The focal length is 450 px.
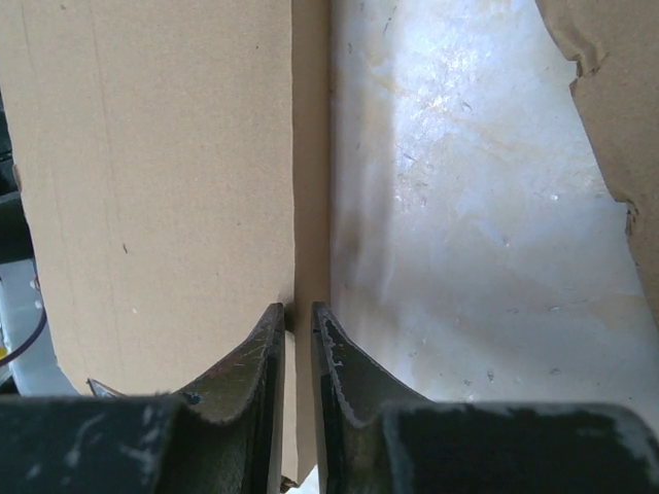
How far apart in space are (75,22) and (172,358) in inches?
6.22

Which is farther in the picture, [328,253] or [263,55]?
[328,253]

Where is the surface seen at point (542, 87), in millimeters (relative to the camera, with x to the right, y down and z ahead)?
(50, -37, 106)

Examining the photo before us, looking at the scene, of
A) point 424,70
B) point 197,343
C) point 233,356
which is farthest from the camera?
point 197,343

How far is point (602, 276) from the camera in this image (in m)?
0.105

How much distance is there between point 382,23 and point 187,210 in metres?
0.101

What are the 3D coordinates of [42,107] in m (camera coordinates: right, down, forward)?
(-0.152, -0.074, 0.228)

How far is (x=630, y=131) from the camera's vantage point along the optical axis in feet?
0.305

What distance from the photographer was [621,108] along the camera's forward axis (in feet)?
0.306

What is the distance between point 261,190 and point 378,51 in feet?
0.192

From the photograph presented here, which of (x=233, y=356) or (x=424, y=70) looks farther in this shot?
(x=424, y=70)

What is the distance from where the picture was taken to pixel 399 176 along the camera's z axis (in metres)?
0.138

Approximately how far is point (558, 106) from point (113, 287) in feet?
0.698

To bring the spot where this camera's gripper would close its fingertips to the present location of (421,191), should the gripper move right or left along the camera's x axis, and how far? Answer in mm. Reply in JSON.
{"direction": "right", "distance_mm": 37}

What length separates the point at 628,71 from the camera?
0.091 m

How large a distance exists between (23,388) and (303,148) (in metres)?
0.932

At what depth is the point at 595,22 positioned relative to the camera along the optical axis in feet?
0.306

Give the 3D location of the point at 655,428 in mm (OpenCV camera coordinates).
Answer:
(75, 42, 104)

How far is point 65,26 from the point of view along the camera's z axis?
0.196 metres

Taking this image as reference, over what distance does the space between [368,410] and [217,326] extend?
0.414 feet

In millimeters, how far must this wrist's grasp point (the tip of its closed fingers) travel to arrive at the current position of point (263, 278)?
22

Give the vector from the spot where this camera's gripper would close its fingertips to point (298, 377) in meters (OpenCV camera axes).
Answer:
(-0.002, 0.025, 0.010)

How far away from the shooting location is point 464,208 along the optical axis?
0.125 m

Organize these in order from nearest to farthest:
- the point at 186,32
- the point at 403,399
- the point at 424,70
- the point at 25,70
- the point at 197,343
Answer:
1. the point at 403,399
2. the point at 424,70
3. the point at 186,32
4. the point at 197,343
5. the point at 25,70

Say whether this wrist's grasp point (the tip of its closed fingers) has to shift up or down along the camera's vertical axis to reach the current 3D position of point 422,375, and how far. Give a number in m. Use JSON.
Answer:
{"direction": "down", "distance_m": 0.021}

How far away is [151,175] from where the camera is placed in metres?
0.189

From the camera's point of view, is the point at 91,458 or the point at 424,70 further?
the point at 424,70
